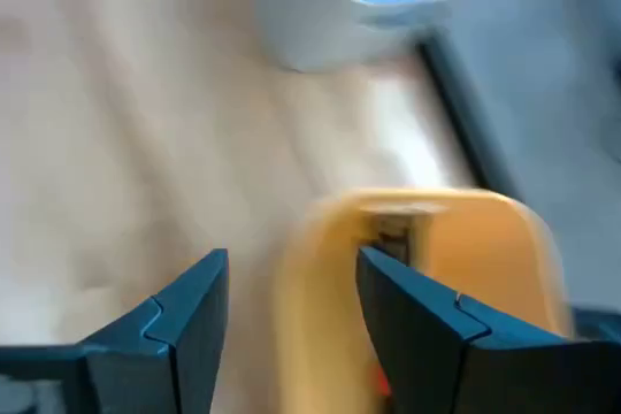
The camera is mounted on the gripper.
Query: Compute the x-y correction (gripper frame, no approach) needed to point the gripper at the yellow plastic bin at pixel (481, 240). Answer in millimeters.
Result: Move 115 millimeters to the right and 40 millimeters down.
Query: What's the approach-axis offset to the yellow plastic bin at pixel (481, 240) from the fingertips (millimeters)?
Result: 100 millimeters more.
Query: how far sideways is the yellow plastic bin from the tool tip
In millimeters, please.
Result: Just about 115 millimeters to the right.
